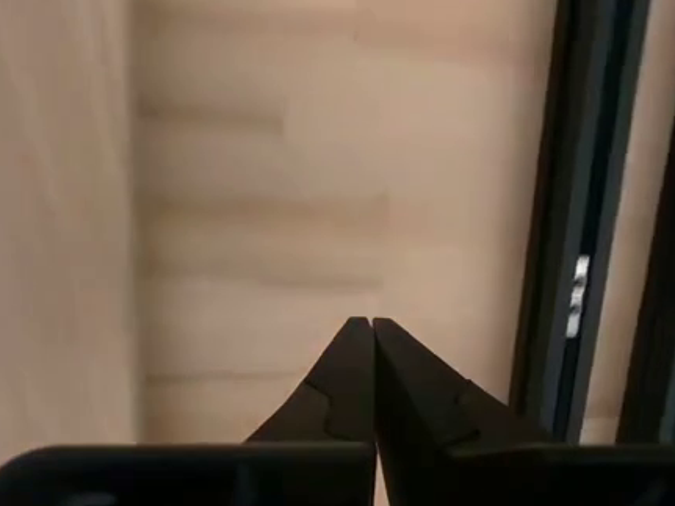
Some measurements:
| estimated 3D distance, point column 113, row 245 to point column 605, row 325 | 18.8 cm |
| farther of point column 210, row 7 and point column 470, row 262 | point column 470, row 262 |
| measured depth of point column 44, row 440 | 16.8 cm |
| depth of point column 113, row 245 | 16.1 cm |
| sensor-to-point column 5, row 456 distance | 16.7 cm |
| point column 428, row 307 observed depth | 18.8 cm |
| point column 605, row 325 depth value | 20.5 cm |
